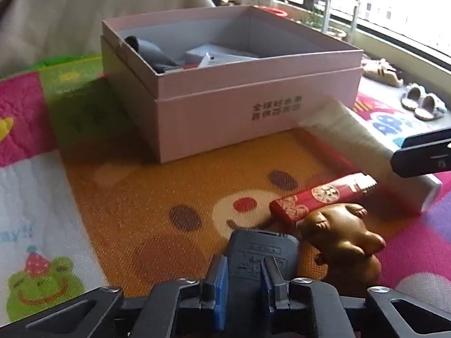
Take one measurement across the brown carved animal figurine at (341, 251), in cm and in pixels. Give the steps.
True span ≈ 3.1 cm
Endpoints: (320, 264), (375, 233)
Span in pixels = √((375 − 320)² + (264 − 233)²) = 63 px
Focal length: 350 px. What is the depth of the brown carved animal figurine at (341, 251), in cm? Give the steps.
Depth = focal length × true span ÷ span in pixels = 350 × 3.1 ÷ 63 = 17.2 cm
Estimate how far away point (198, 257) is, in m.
0.187
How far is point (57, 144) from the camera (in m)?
0.262
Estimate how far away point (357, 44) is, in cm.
217.6
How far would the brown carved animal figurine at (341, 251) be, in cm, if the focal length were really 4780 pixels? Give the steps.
Depth = focal length × true span ÷ span in pixels = 4780 × 3.1 ÷ 63 = 235.2 cm
